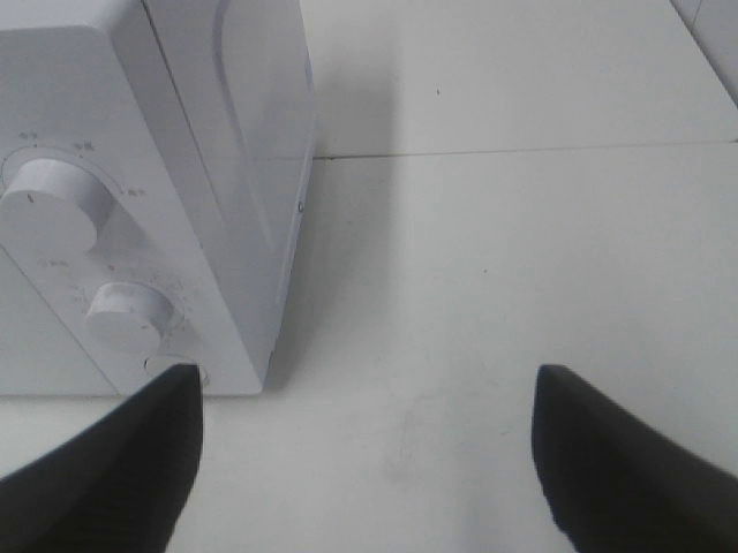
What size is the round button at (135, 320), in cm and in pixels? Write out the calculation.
Physical size ~ 3.5 cm
Edge pixels: (93, 303), (163, 332)
Size in the image = sqrt((163 - 93)**2 + (332 - 303)**2) = 76 px
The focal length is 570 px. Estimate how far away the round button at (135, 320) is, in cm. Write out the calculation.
Depth = focal length * physical size / size in the image = 570 * 3.5 / 76 = 26.2 cm
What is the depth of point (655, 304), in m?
0.401
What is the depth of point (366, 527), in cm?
31.6
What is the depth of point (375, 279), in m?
0.437
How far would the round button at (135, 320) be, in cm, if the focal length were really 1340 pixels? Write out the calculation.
Depth = focal length * physical size / size in the image = 1340 * 3.5 / 76 = 61.7 cm
